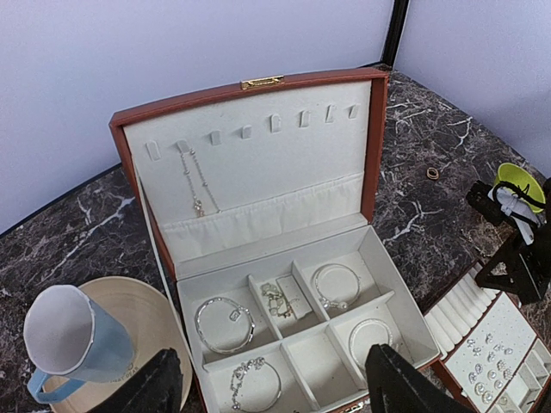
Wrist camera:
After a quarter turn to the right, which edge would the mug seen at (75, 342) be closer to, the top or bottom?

Top

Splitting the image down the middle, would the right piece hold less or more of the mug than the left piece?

Less

